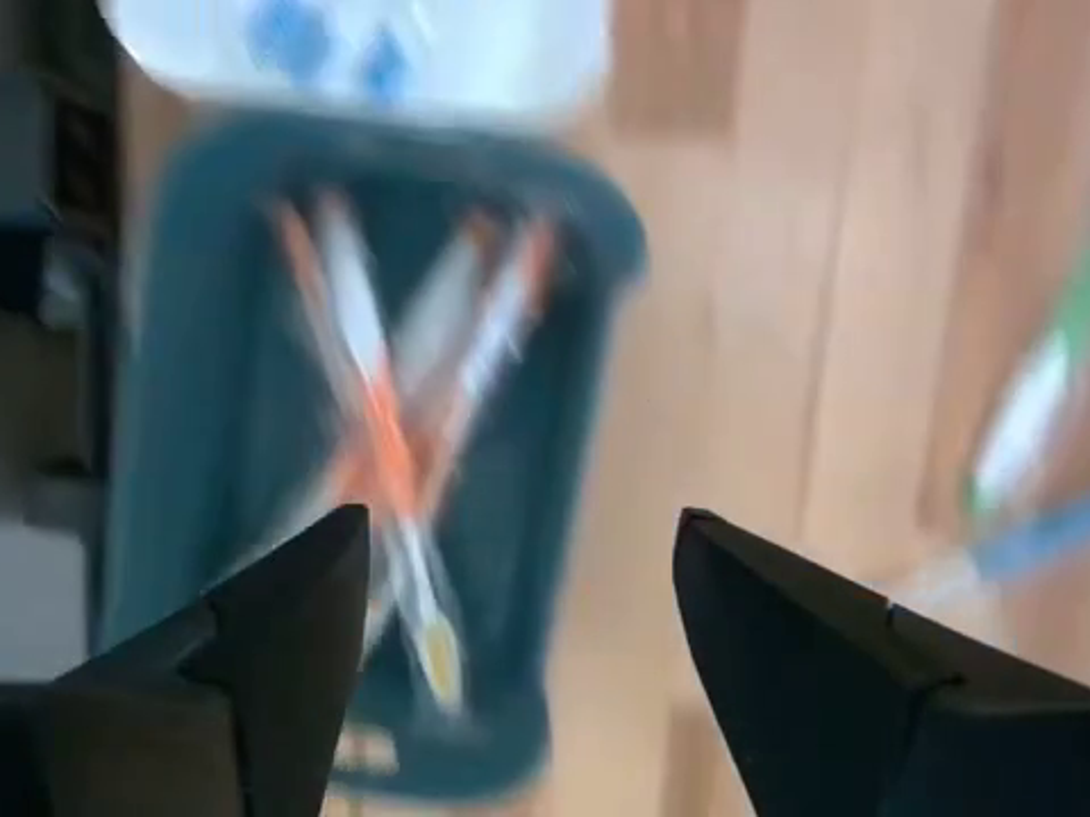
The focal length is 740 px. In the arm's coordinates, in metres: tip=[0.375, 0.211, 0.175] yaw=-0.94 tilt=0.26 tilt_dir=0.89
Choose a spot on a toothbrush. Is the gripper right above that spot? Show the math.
Toothbrush: at (1041, 384)
Where the gripper would land: (511, 409)
Error right in the image ≈ 0.202 m
Error up in the image ≈ 0.012 m
Image right, in the arm's axes = (cos(yaw), sin(yaw)) = (cos(-0.94), sin(-0.94)) = (0.590, -0.808)
Image up, in the arm's axes = (-sin(yaw), cos(yaw)) = (0.808, 0.590)
Move = error right · image right + error up · image up = 0.202 · (0.590, -0.808) + 0.012 · (0.808, 0.590) = (0.129, -0.156) m
New position = tip + move = (0.375, 0.211) + (0.129, -0.156) = (0.504, 0.055) m
Length of the move = √(0.129² + (-0.156)²) = 0.202 m
Lined up (within 0.02 m)? 0.202 ≥ 0.02, so no
